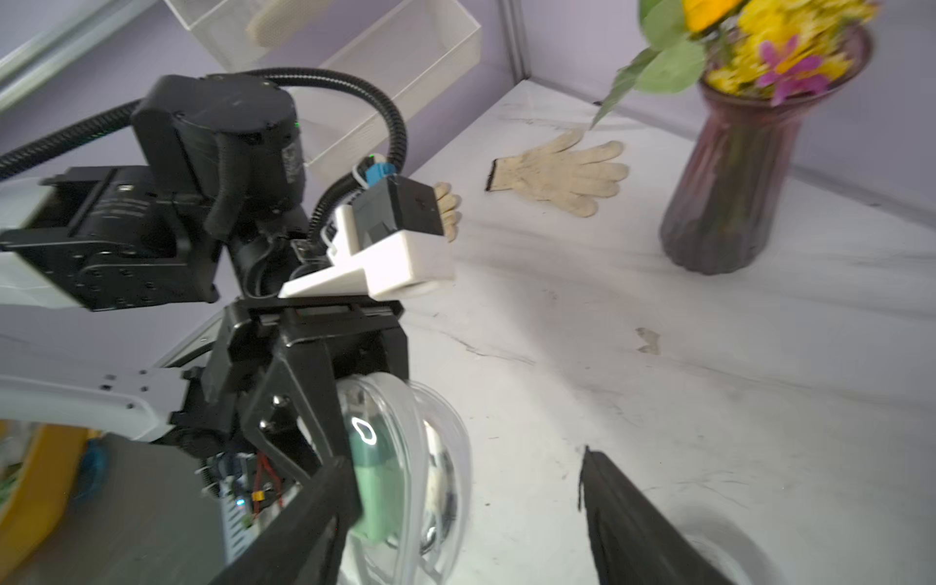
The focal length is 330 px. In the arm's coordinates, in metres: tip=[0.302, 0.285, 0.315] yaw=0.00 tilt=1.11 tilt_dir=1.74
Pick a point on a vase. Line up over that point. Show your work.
Vase: at (723, 205)
Going straight down, the gripper lands at: (559, 517)
Error right in the image ≈ 0.204 m
Error up in the image ≈ 0.235 m
Image right, in the arm's axes = (cos(yaw), sin(yaw)) = (cos(0.00), sin(0.00)) = (1.000, 0.000)
Image up, in the arm's axes = (-sin(yaw), cos(yaw)) = (0.000, 1.000)
Move = error right * image right + error up * image up = 0.204 * (1.000, 0.000) + 0.235 * (0.000, 1.000) = (0.204, 0.235) m
Target = tip + move = (0.302, 0.285) + (0.204, 0.235) = (0.506, 0.520) m
Length of the move = sqrt(0.204^2 + 0.235^2) = 0.311 m
Lined up already (within 0.02 m)? 0.311 >= 0.02, so no
